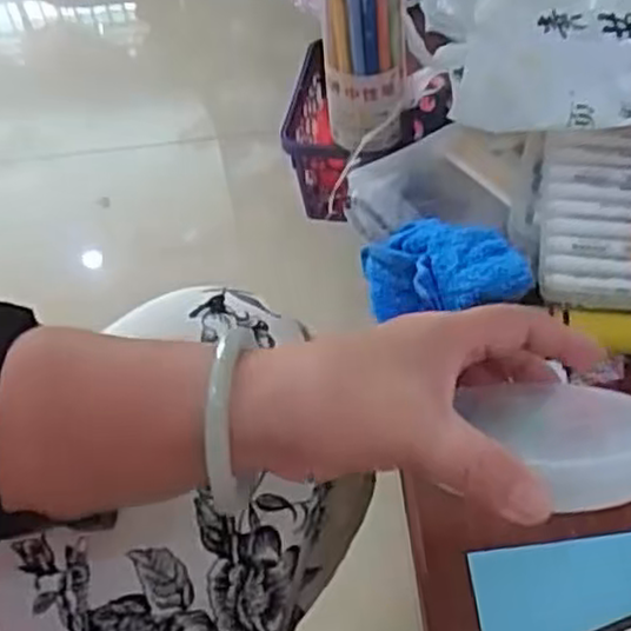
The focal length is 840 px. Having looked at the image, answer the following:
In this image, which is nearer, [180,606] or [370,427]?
[370,427]

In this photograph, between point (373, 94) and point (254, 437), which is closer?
point (254, 437)

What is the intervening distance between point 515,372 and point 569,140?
0.19 metres

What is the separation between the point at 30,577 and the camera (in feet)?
1.35

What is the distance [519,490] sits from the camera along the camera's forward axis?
0.29 meters

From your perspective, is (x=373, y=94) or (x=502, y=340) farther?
(x=373, y=94)

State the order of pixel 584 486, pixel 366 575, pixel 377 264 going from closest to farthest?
pixel 584 486
pixel 377 264
pixel 366 575

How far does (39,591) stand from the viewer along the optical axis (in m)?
0.41

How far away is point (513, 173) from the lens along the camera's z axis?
56.4 cm

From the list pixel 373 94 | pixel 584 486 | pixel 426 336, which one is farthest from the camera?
pixel 373 94

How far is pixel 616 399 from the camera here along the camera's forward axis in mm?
359

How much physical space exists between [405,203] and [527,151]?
9.2 centimetres

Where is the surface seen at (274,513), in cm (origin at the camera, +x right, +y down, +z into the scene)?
(-2.0, 10.0, 44.3)

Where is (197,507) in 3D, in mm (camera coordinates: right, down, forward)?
(-57, 93, 426)

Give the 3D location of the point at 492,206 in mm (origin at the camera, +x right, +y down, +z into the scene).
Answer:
(121, -74, 564)

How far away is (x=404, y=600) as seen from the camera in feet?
2.68

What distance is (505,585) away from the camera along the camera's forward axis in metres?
0.44

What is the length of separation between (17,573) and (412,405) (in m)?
0.22

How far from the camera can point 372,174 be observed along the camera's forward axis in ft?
1.91

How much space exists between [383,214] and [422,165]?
0.04m

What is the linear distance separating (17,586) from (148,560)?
58 mm

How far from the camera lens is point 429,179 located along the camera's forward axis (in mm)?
574
